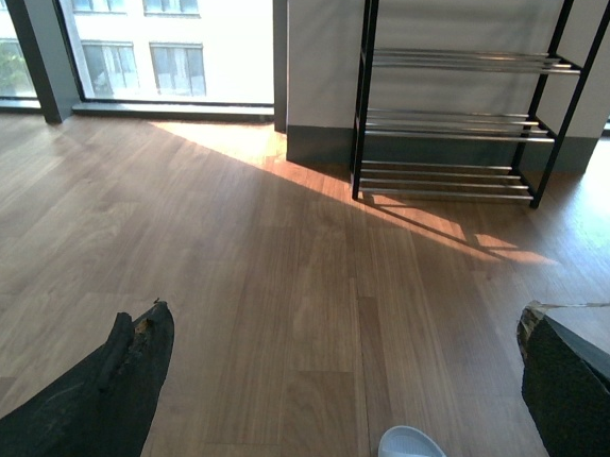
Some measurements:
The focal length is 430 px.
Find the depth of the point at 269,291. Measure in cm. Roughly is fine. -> The depth is 83cm.
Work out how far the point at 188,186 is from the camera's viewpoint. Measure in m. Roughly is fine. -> About 1.19m from the camera.
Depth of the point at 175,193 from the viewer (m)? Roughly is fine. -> 1.15m, roughly.
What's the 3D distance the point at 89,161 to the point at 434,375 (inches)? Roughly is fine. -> roughly 47in
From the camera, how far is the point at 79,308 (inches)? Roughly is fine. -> 31in or so.
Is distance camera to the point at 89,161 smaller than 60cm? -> nope
